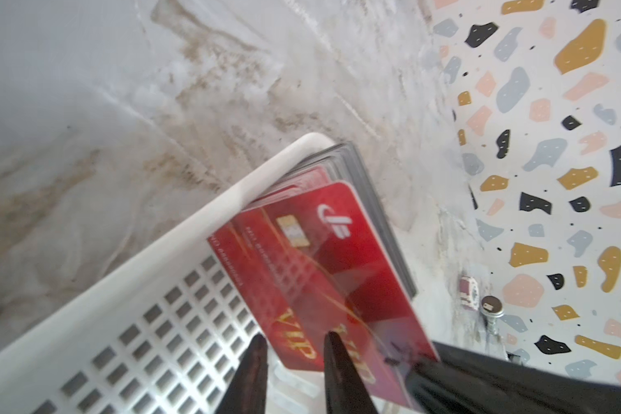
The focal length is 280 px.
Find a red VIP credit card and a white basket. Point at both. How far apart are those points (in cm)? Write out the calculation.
Red VIP credit card: pixel (310, 238), depth ≈ 8.9 cm
White basket: pixel (132, 358), depth ≈ 10.2 cm
Difference across the image ≈ 7.8 cm
Depth difference = 10.2 - 8.9 = 1.3 cm
Distance = √(difference across the image² + depth difference²) = √(7.8² + 1.3²) = 7.9 cm
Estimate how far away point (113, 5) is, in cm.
11.6
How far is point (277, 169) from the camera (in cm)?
11.1
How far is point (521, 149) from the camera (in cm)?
43.5
